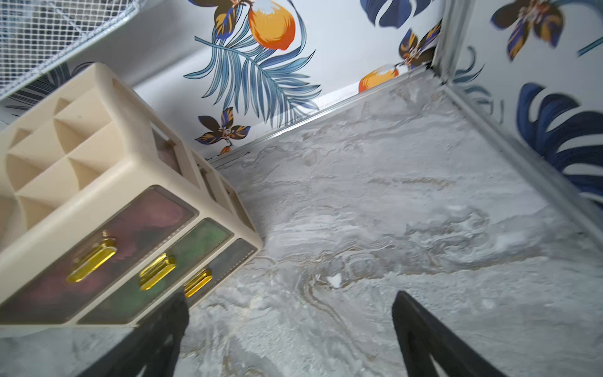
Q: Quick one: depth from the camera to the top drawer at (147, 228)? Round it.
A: 23 cm.
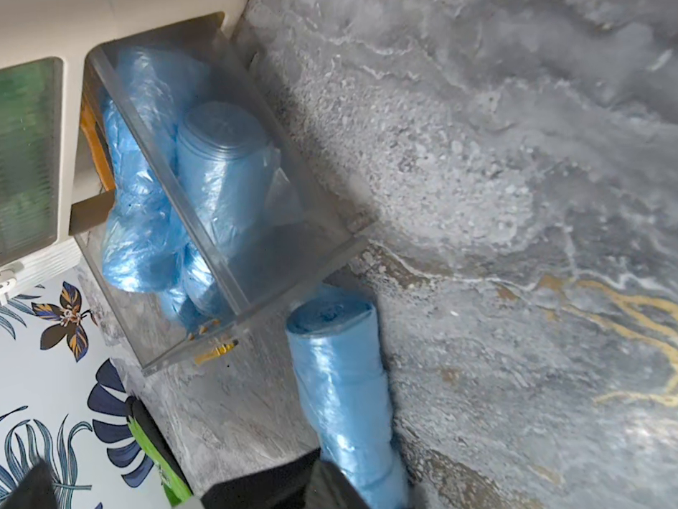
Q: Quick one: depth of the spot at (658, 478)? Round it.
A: 17 cm.
